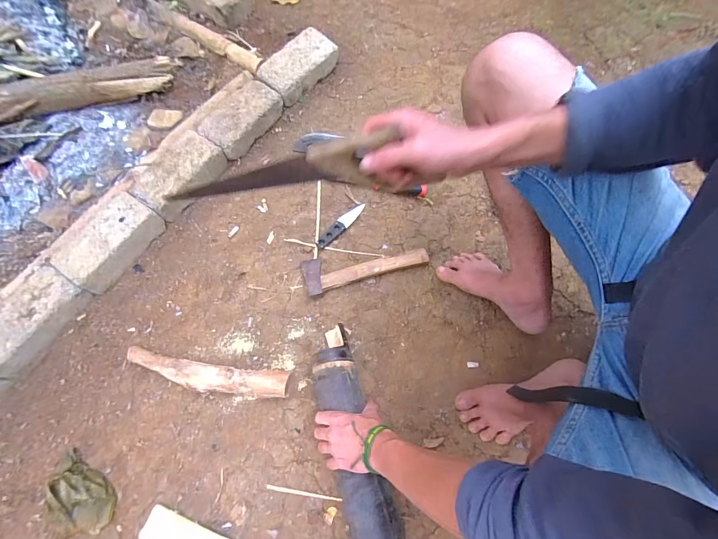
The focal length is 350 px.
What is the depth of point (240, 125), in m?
0.85
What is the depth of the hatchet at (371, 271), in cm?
75.4
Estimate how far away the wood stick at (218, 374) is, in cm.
66.9
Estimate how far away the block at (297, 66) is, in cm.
92.9
